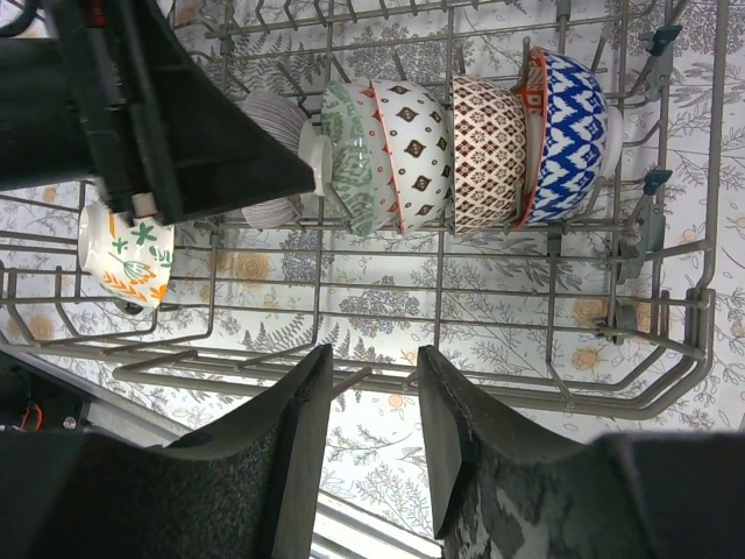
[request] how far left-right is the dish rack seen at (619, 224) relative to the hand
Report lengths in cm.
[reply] right: 18.2
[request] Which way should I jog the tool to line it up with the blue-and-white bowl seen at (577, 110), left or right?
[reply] right
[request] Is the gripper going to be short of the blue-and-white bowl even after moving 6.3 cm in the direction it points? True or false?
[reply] True.
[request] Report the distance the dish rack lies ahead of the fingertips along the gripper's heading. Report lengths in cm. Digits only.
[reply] 17.1
